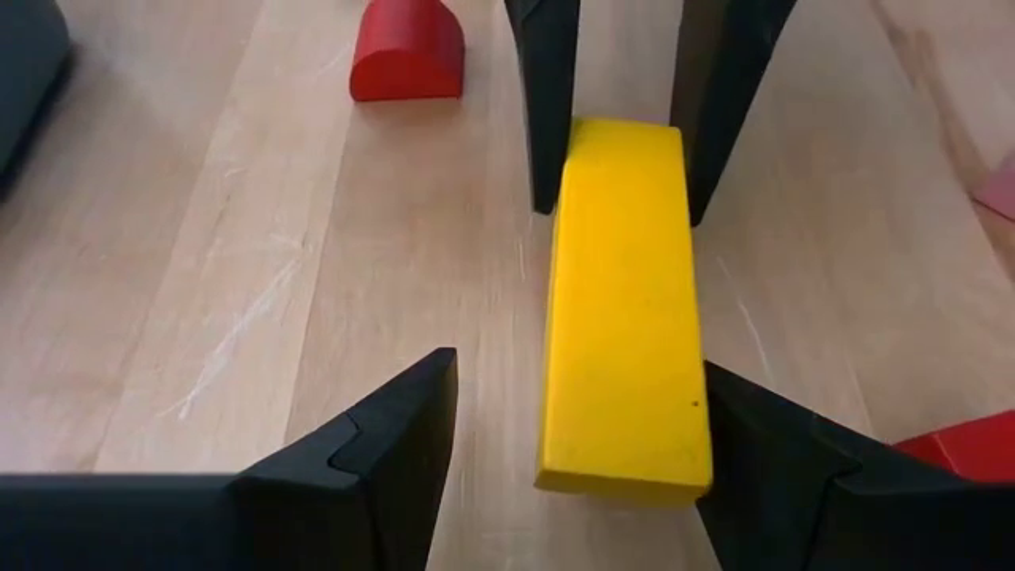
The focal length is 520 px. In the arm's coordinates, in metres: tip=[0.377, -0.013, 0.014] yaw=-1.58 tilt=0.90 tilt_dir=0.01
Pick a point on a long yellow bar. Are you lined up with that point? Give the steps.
Long yellow bar: at (625, 446)
Going straight down, the gripper lands at: (559, 380)
Gap right in the picture ≈ 0.007 m
Gap up in the picture ≈ -0.021 m
Picture right, in the arm's axes = (cos(yaw), sin(yaw)) = (cos(-1.58), sin(-1.58)) = (-0.009, -1.000)
Picture up, in the arm's axes = (-sin(yaw), cos(yaw)) = (1.000, -0.009)
Move = gap right × picture right + gap up × picture up = 0.007 × (-0.009, -1.000) + (-0.021) × (1.000, -0.009) = (-0.021, -0.007) m
Target = tip + move = (0.377, -0.013) + (-0.021, -0.007) = (0.356, -0.020) m
Distance to move = √((-0.021)² + (-0.007)²) = 0.022 m
Lined up (within 0.02 m)? 0.022 ≥ 0.02, so no
